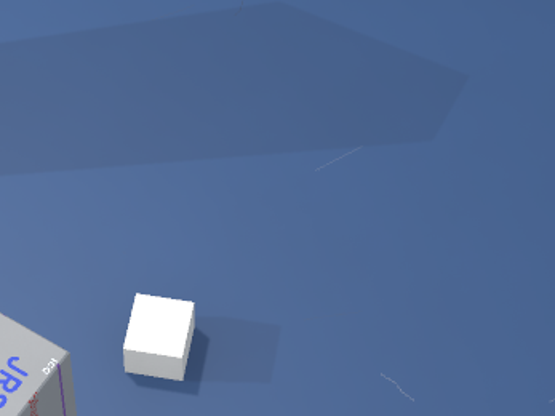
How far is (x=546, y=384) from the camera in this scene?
106.3 cm

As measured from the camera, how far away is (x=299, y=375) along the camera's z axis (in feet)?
3.484

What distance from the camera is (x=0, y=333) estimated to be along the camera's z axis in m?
0.827

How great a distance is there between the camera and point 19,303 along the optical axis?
3.548 ft

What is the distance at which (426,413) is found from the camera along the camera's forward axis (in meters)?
1.051

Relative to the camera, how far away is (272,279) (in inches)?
43.07
